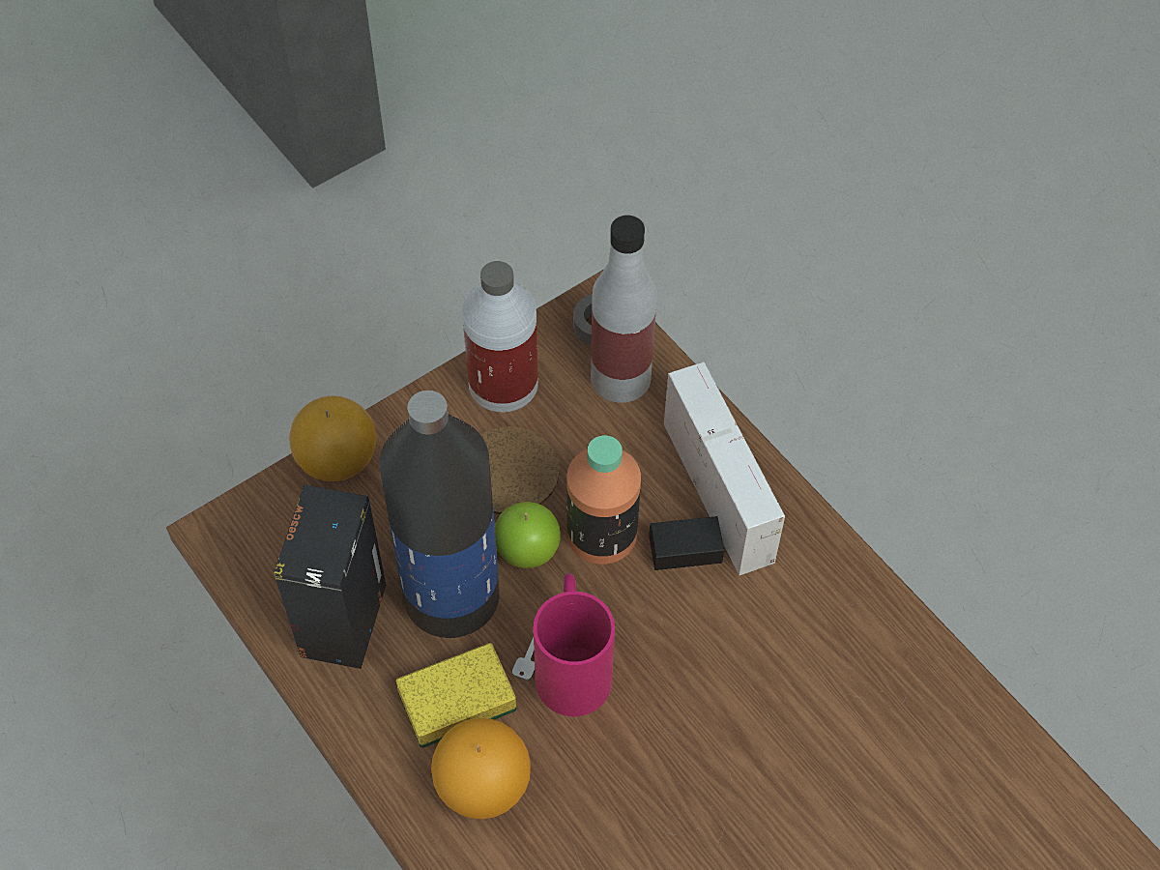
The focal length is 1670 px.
Ranking the coaster at (520, 467) and point (887, 284) by distance from the camera, which comes out farther? Use a full sentence.
Answer:
Comparing how far the coaster at (520, 467) and point (887, 284) are from the camera, the farther is point (887, 284).
Estimate depth: the bottle at (501, 340). Use a full sentence.
Answer:
In this image, the depth of the bottle at (501, 340) is roughly 1.54 m.
the depth at the box at (722, 468)? Use a full sentence.
Answer:
From where the picture was taken, the box at (722, 468) is about 1.50 m away.
Find the distance between point (580, 547) and the camera. Use a full sentence.
Answer:
The range from the camera to point (580, 547) is 1.54 m.
At what distance from the camera does point (438, 398) appear? Use a full sentence.
Answer:
From the look of it, point (438, 398) is 1.27 m from the camera.
Measure the straight-line distance from the box at (722, 468) to point (460, 689). Use a full sentence.
Answer:
The estimated distance from point (460, 689) to the box at (722, 468) is 0.30 m.
